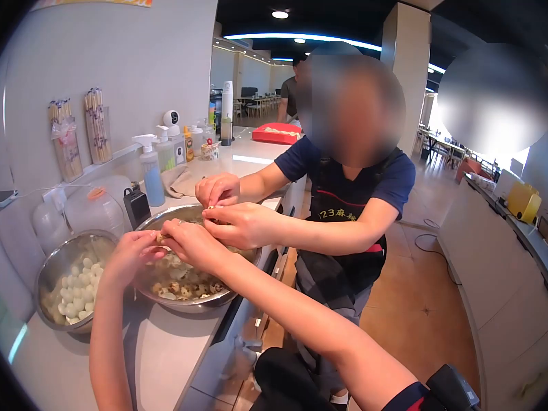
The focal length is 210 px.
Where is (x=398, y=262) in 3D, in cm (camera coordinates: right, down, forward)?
(110.6, 51.2, 159.7)

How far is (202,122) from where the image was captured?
41.78 inches

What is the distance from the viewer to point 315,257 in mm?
682

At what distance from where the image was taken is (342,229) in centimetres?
41.7

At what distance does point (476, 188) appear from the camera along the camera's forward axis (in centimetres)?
110.6

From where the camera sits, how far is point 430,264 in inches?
57.99

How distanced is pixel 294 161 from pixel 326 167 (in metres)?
0.106

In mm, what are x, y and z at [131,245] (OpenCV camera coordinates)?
(-221, 62, 267)

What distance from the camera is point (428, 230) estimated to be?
1912 mm

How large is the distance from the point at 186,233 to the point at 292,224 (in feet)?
0.599

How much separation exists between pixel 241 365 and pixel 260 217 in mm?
534

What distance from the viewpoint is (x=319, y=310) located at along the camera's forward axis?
0.239 metres

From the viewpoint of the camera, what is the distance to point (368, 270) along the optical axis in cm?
67.3

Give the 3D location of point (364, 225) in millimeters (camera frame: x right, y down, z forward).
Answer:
(204, 47, 444)

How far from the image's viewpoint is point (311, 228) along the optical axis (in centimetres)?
39.1
